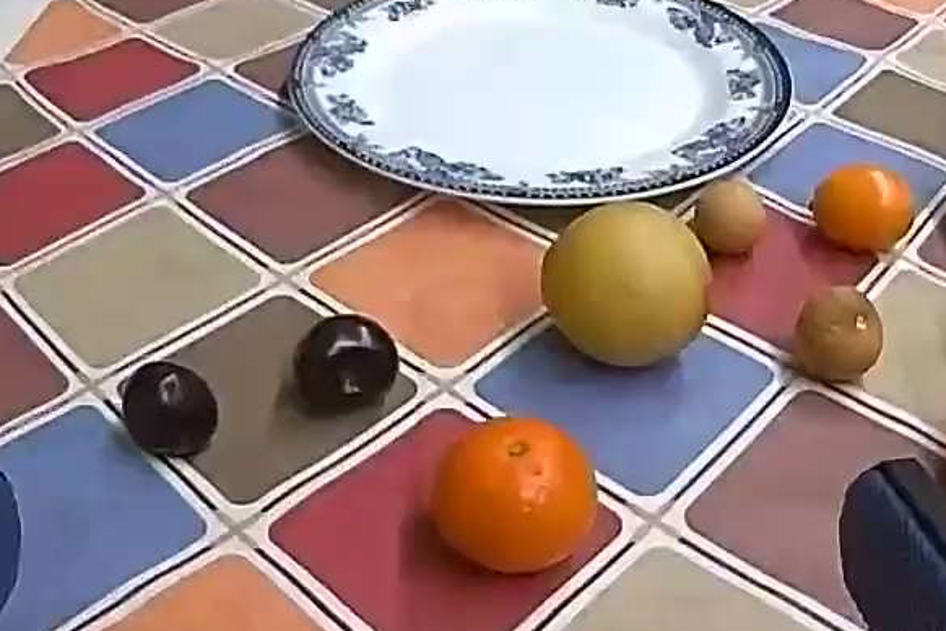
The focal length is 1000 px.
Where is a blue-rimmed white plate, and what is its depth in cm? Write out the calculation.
Pixel: (517, 80)
Endpoints: (286, 82), (790, 82)
Size in the image = 790 - 286 = 504 px
Physical size ~ 21.9 cm
Distance from the camera = focal length * physical size / size in the image = 1000 * 21.9 / 504 = 43.5 cm
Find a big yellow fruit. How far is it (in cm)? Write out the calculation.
Pixel: (624, 278)
Endpoints: (568, 224), (685, 342)
Size in the image = sqrt((685 - 568)**2 + (342 - 224)**2) = 166 px
Physical size ~ 4.8 cm
Distance from the camera = focal length * physical size / size in the image = 1000 * 4.8 / 166 = 28.9 cm
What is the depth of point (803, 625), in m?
0.217
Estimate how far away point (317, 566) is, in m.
0.240
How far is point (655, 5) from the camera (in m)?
0.493
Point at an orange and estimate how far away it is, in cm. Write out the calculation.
Pixel: (517, 483)
Endpoints: (431, 496), (595, 496)
Size in the image = 595 - 431 = 164 px
Physical size ~ 3.9 cm
Distance from the camera = focal length * physical size / size in the image = 1000 * 3.9 / 164 = 23.8 cm
